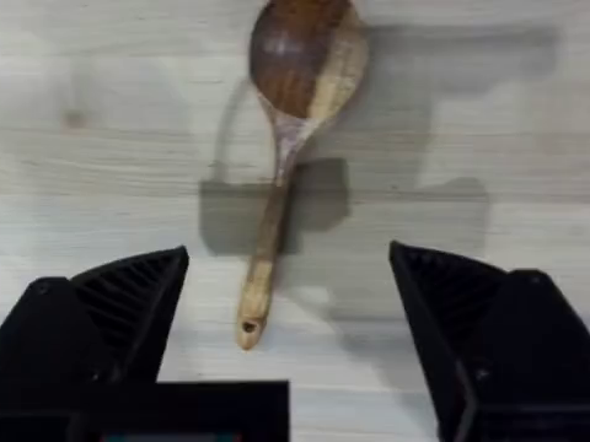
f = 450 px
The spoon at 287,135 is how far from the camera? Maybe 28.6 cm.
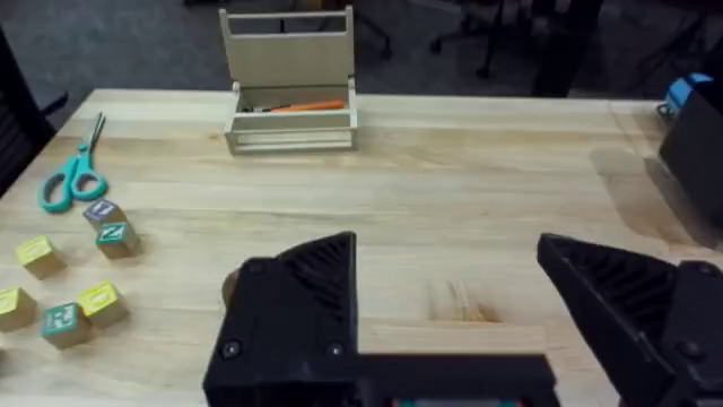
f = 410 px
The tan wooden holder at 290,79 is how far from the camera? Maybe 62.1 cm.
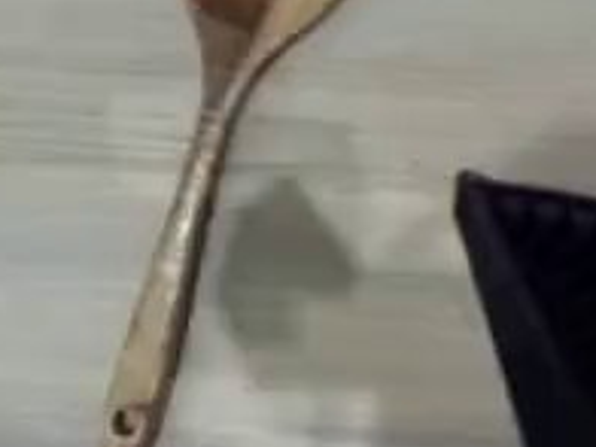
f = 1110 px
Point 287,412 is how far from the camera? Maybe 40.8 cm.
